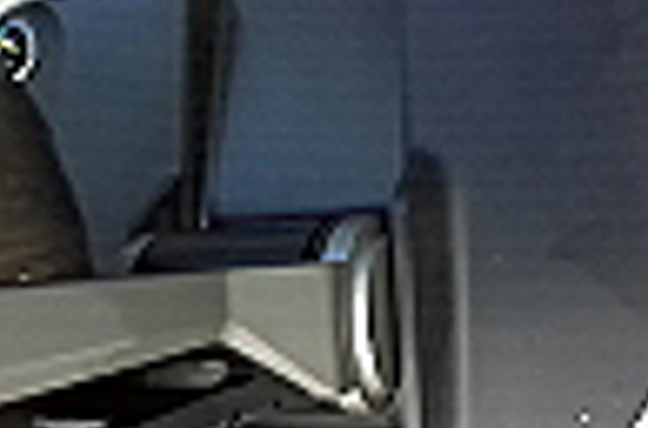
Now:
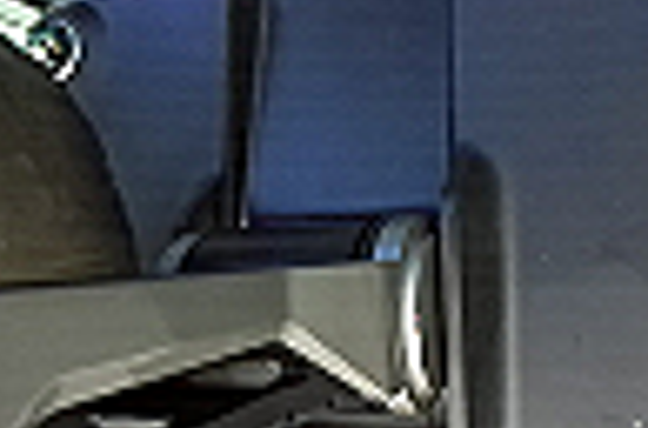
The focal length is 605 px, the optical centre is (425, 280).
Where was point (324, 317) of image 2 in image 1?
[267, 318]
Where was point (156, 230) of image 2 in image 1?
[112, 228]
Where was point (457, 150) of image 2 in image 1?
[411, 153]
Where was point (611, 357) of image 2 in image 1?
[560, 355]
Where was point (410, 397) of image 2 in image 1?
[363, 397]
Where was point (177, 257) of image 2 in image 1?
[130, 257]
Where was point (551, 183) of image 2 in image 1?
[502, 185]
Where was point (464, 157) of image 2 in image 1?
[417, 159]
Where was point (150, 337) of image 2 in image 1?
[84, 338]
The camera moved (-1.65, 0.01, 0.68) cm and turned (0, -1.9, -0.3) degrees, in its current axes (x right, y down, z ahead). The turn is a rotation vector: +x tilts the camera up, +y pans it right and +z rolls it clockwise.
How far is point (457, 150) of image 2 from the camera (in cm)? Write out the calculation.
In image 1: (411, 153)
Lens distortion: small
Without the rotation = (411, 153) rotated by (0, 1.9, 0.3) degrees = (432, 153)
Shift in x = 432 - 457 = -25 px
Pixels from centre = 432 - 425 = 7 px
Depth = (focal length * move right - pixels from centre * move ahead) / shift = (605 * (-1.65) - 7 * 0.68) / (-25) = (-998.25 - 4.76) / (-25) = -1003.01 / (-25) = 40.1 cm
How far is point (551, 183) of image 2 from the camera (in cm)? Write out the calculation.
In image 1: (502, 185)
Lens distortion: small
Without the rotation = (502, 185) rotated by (0, 1.9, 0.3) degrees = (523, 185)
Shift in x = 523 - 551 = -28 px
Pixels from centre = 523 - 425 = 98 px
Depth = (focal length * move right - pixels from centre * move ahead) / shift = (605 * (-1.65) - 98 * 0.68) / (-28) = (-998.25 - 66.64) / (-28) = -1064.89 / (-28) = 38.0 cm
